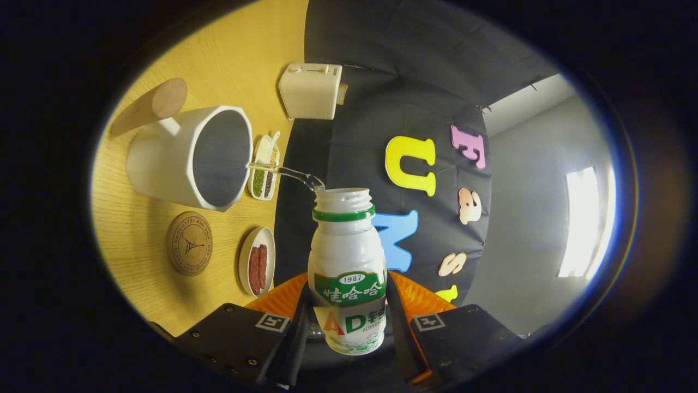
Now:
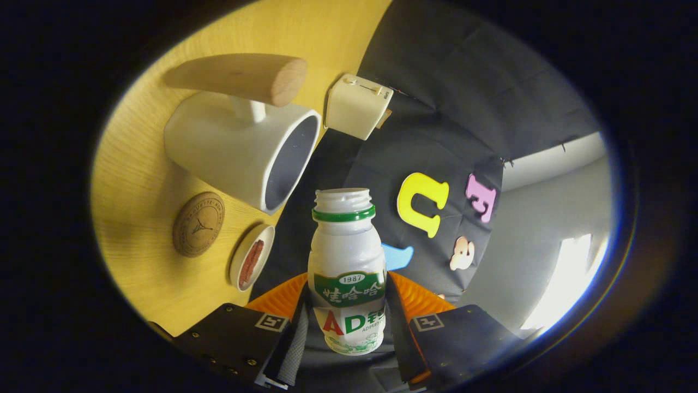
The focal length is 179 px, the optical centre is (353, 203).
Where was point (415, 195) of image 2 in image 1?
[402, 158]
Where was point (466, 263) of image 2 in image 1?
[476, 214]
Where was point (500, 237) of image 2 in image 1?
[502, 183]
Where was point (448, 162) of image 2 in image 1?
[426, 120]
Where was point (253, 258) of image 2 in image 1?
[260, 264]
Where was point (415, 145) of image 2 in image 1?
[386, 111]
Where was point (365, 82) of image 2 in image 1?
[311, 65]
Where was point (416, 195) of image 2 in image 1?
[404, 158]
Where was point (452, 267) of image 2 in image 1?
[464, 221]
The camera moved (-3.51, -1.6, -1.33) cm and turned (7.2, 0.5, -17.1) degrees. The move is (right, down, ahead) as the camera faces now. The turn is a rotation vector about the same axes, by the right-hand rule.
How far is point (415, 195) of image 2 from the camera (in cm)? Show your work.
Match in image 1: (402, 158)
Lens distortion: too large to triangulate
Estimated depth ≈ 94.5 cm
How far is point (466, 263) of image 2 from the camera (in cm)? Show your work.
Match in image 1: (476, 214)
Lens distortion: too large to triangulate
Estimated depth ≈ 97.2 cm
